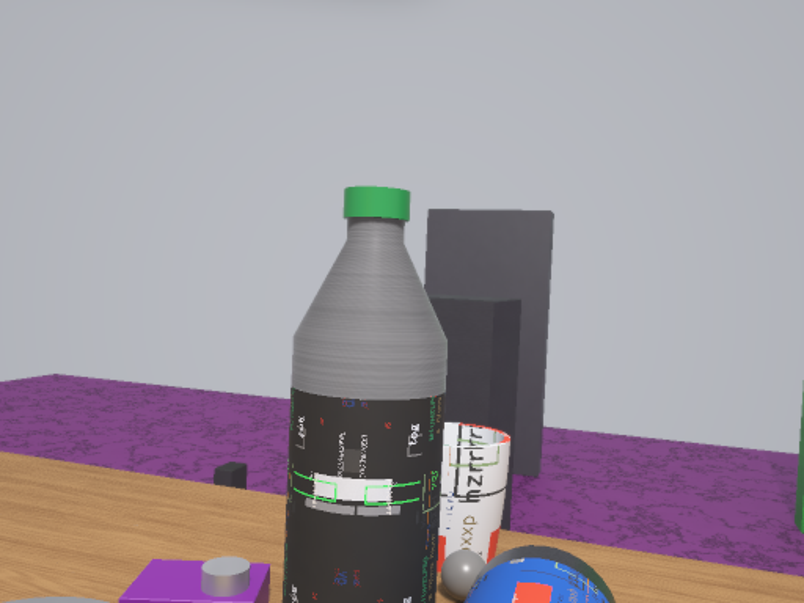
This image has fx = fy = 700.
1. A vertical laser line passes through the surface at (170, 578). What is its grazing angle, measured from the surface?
90°
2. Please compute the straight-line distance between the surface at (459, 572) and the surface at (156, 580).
0.161 metres
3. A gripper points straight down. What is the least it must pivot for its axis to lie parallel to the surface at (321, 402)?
0°
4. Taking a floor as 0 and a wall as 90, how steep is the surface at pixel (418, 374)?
90°
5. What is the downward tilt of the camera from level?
2°
